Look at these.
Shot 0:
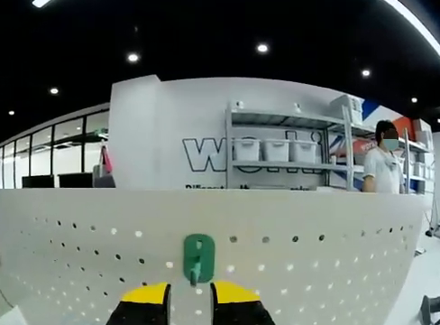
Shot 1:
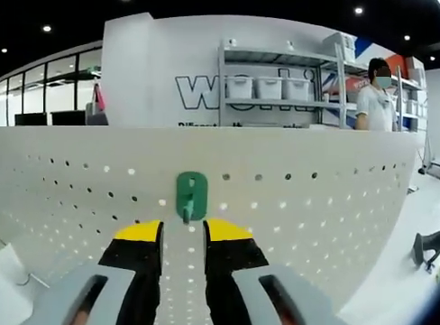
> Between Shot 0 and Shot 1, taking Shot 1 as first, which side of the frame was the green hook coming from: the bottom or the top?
the top
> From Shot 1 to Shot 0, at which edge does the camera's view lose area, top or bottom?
bottom
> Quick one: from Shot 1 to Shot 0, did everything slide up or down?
down
